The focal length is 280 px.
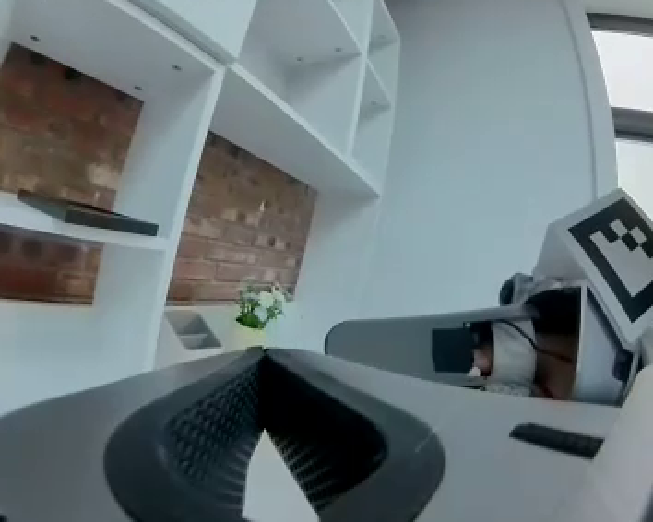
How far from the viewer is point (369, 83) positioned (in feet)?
2.645

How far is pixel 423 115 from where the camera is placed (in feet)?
4.099

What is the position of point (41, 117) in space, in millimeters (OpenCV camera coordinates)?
(-514, -255, 297)

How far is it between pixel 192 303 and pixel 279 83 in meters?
0.719

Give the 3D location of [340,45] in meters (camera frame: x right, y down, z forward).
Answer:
(0.065, -0.586, 0.641)

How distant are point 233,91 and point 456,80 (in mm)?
1272

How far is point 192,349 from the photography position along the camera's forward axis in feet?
1.603

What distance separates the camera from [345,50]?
0.662m

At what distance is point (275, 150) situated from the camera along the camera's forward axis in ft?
2.243

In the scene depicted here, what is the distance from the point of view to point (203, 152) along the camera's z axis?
0.651 metres

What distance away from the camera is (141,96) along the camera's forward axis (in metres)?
0.387

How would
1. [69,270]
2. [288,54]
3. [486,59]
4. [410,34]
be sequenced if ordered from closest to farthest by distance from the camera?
1. [69,270]
2. [288,54]
3. [486,59]
4. [410,34]

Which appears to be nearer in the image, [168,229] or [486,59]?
[168,229]

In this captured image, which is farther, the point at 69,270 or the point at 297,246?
the point at 297,246

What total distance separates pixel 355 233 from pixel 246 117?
597 mm

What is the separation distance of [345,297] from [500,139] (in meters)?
0.961

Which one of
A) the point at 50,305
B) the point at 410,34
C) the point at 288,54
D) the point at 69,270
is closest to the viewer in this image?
the point at 50,305

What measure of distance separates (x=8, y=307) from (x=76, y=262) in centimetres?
17.6

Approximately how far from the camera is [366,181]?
83.1 cm

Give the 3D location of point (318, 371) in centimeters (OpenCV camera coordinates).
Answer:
(-0.2, 3.8, 9.5)

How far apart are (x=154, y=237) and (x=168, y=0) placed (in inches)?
11.31

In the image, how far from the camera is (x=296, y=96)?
0.755 metres
